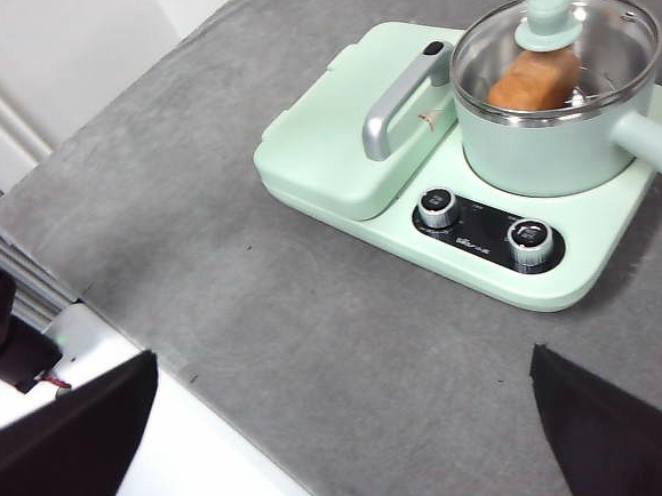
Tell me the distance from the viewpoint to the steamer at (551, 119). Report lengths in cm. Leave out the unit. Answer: 36.7
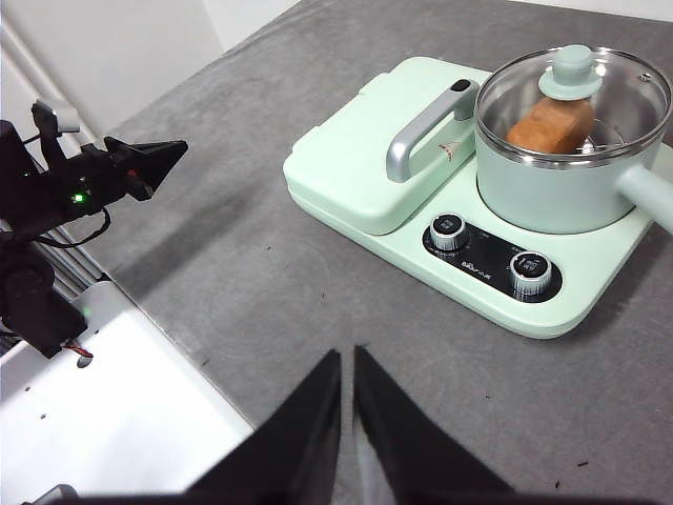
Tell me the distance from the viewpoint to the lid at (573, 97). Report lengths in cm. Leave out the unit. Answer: 38.5
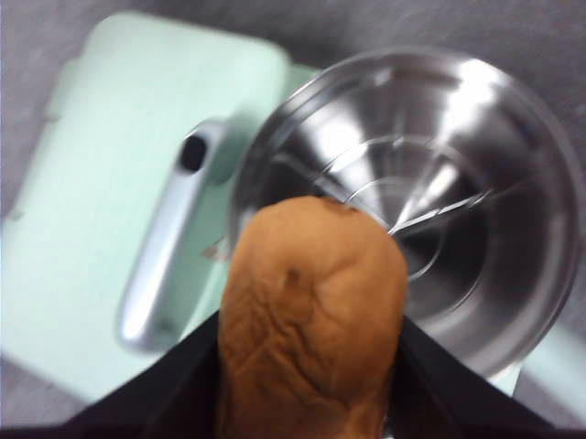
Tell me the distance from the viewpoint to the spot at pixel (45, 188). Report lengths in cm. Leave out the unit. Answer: 28.9
